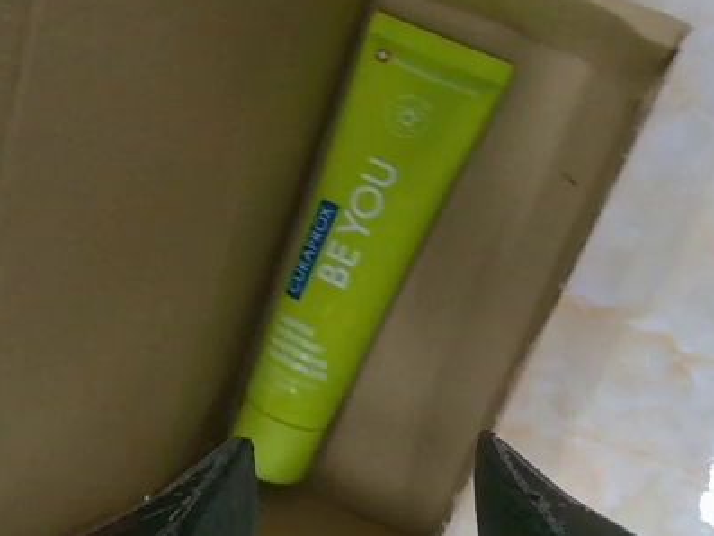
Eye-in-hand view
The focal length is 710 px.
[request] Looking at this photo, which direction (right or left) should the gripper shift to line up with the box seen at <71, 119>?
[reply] left
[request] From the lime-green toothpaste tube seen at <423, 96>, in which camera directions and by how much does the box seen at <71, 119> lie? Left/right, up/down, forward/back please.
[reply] 6.7 cm to the left, then 3.4 cm down, then 8.1 cm back
